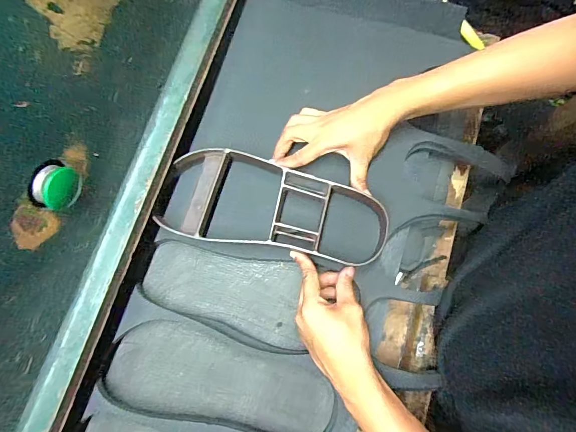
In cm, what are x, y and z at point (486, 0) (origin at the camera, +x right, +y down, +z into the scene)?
(67.8, -73.5, 113.9)

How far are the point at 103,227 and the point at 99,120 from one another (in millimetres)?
118

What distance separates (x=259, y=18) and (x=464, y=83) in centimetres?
32.9

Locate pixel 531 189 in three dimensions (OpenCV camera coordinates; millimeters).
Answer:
(270, -30, 371)

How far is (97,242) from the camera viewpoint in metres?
0.361

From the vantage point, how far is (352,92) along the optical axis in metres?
0.627

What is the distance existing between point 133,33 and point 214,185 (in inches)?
7.17

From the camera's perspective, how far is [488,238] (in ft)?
1.310

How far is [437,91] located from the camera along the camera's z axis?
397mm

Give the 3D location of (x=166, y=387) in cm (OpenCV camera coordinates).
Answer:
(-15.8, 22.2, 43.3)

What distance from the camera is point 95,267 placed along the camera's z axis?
36.2cm

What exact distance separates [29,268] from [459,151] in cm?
53.0

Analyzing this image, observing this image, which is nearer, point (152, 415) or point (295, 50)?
point (152, 415)

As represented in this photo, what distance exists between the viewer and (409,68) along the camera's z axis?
578 mm

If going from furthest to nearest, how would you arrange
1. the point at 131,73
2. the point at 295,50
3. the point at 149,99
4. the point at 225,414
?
the point at 295,50 > the point at 225,414 > the point at 149,99 > the point at 131,73

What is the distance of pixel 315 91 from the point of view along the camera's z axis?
63.2 centimetres

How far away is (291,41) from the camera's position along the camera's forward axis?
21.96 inches

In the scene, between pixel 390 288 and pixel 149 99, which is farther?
pixel 390 288

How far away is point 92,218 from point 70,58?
6.16 inches

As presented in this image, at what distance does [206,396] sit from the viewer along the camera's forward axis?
43.3cm

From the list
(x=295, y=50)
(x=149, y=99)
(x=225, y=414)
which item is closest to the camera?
(x=149, y=99)

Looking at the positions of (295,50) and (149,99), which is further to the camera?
(295,50)

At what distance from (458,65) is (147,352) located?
0.527 m
